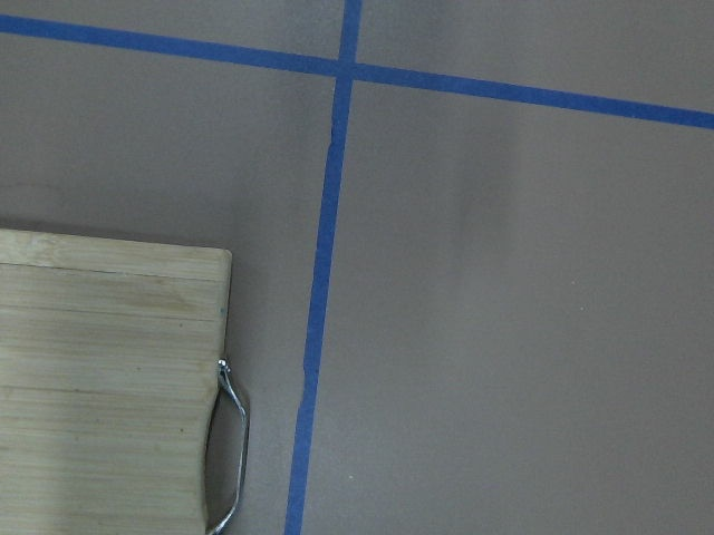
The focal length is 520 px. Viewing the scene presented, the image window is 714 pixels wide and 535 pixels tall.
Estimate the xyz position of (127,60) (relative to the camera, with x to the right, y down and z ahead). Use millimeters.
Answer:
(-135, -120, 301)

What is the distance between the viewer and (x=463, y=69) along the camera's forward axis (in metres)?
0.317

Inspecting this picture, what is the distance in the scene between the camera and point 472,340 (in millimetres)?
321

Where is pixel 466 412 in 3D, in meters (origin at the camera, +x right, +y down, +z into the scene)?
(0.068, 0.092, 0.322)

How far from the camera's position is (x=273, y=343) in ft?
1.020

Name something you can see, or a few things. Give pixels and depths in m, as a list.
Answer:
- metal handle (244,448): 0.310 m

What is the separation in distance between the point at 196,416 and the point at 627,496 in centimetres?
27.5

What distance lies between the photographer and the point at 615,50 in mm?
325

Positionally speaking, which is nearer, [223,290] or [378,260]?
[223,290]

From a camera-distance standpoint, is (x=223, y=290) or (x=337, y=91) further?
(x=337, y=91)

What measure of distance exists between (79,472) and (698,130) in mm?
428

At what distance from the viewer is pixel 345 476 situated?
31.6cm

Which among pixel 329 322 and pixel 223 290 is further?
pixel 329 322

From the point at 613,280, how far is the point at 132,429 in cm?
30.3

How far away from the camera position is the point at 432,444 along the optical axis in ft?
1.051

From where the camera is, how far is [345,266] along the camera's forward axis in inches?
12.35

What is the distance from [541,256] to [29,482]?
1.072ft

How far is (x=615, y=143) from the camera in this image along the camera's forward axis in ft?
1.068
